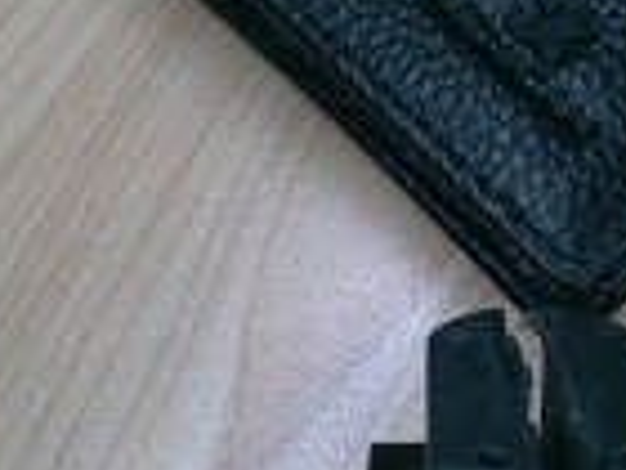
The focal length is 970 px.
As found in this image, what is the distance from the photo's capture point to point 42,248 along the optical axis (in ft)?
0.430

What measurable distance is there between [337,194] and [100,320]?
1.34 inches

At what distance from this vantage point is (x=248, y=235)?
0.128m

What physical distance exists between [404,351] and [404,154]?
0.079 ft

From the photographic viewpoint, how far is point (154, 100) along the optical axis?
13.8 cm

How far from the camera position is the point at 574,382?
82 millimetres

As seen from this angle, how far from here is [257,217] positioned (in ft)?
0.424

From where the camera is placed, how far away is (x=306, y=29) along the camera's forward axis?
12.1cm

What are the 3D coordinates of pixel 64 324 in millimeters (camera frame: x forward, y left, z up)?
(126, 31, -12)

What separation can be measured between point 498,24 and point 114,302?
0.194ft

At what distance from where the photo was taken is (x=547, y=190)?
4.33 inches

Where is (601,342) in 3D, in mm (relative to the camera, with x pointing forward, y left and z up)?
(87, -27, -10)

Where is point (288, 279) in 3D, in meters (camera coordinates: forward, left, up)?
(0.125, 0.003, -0.006)

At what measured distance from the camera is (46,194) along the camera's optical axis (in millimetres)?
134

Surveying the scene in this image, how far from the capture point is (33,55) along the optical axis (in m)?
0.144
